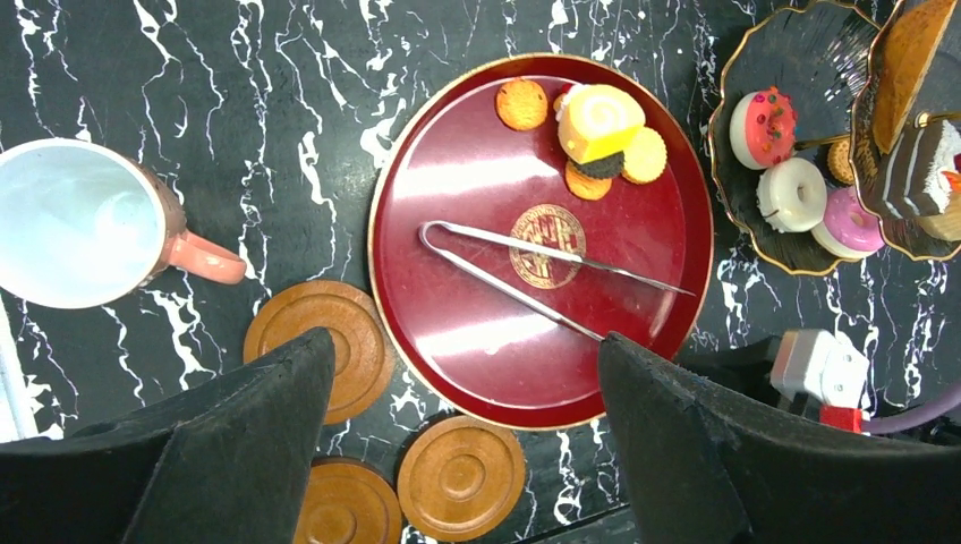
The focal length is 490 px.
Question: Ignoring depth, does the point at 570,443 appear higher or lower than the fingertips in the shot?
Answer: Lower.

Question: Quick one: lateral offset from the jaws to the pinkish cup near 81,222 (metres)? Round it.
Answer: left: 0.24

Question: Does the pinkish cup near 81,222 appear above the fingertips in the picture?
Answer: Yes.

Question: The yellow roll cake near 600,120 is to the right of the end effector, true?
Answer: Yes.

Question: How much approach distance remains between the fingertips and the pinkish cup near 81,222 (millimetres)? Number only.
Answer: 133

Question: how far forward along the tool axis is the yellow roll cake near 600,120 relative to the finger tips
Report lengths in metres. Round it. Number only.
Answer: 0.25

